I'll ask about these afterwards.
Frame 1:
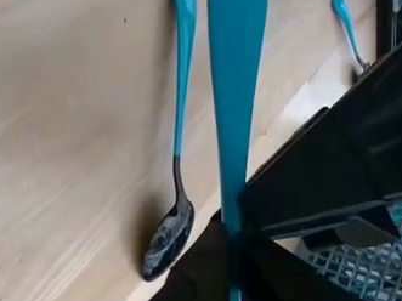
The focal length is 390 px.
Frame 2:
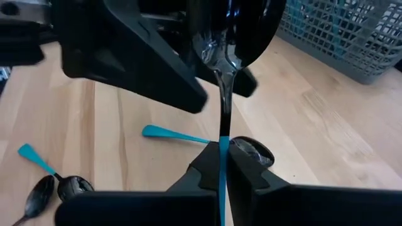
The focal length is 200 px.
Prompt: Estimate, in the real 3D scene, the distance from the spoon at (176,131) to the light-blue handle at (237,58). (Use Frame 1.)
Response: 152mm.

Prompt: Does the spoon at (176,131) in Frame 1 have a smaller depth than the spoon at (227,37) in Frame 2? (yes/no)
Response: No.

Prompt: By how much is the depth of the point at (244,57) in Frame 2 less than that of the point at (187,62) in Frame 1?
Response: 149mm.

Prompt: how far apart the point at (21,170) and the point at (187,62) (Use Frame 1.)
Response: 115mm.

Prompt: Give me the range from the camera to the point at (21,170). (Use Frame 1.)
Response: 179mm.

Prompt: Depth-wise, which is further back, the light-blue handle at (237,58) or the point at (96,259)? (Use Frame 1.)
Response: The point at (96,259).

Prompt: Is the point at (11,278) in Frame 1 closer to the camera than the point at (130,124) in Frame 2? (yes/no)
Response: Yes.

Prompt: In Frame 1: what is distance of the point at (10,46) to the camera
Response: 165mm.

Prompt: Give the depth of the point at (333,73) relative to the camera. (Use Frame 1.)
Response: 460mm.

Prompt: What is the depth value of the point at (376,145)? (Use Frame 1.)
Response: 112mm.

